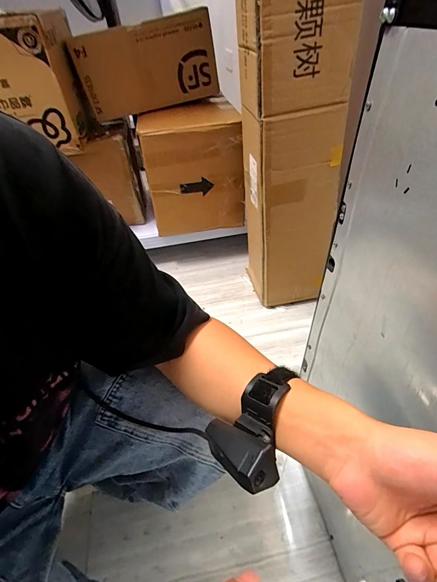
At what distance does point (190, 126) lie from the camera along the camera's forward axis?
0.862 m

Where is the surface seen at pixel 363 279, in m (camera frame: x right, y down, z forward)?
(0.151, -0.012, 0.316)

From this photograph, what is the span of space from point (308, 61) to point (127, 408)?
0.681 metres

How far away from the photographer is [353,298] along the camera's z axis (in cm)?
34.9

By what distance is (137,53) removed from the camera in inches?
33.64

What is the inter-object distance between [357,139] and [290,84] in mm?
412

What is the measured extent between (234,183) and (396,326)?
31.73 inches

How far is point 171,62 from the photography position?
0.877m

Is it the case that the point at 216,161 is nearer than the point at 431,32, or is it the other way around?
the point at 431,32

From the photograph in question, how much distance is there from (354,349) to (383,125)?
24.1 cm

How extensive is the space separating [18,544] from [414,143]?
537 mm

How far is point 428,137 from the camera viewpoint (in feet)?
0.682

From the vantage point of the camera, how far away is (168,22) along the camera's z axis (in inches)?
32.54

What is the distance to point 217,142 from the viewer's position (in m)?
0.887

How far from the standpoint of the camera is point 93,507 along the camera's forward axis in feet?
2.026

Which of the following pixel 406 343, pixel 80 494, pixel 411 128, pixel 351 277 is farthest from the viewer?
pixel 80 494

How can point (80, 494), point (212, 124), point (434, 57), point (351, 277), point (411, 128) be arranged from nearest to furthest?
point (434, 57)
point (411, 128)
point (351, 277)
point (80, 494)
point (212, 124)

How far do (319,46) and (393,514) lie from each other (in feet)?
2.326

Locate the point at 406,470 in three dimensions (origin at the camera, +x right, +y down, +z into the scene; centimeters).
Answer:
(11.6, 11.1, 18.8)

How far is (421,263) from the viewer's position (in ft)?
0.727

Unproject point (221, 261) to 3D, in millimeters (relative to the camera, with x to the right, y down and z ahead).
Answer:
(13, -115, 1192)

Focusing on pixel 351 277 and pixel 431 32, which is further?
pixel 351 277

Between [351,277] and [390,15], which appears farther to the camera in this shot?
[351,277]
